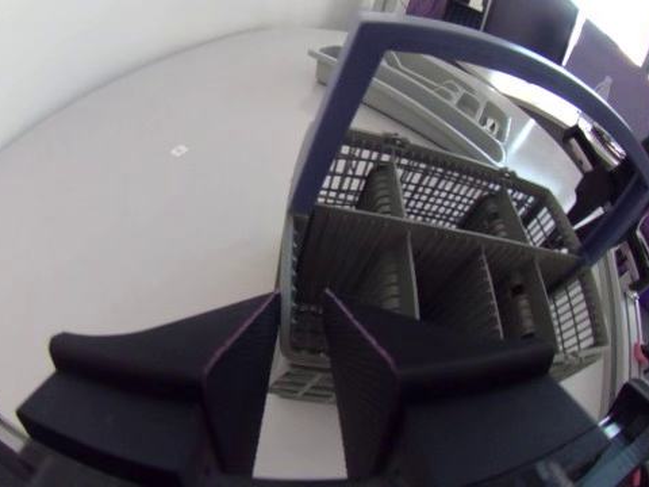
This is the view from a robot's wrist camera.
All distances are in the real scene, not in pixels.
1. Straight-line distance, pixel (315, 437) to pixel (66, 282)? Roughly is fine.
24 cm.
2. From the viewpoint of this shot, is pixel (210, 272) under 20 cm away? Answer yes or no.
No.
3. What's the depth of pixel (315, 437) in this frame? Roughly is fine.
18 cm.
4. Estimate the camera's range to pixel (91, 315). Roughly is fine.
19 cm.
5. How much deeper does pixel (212, 188) sit in the image than pixel (66, 282)? Roughly is fine.
9 cm.
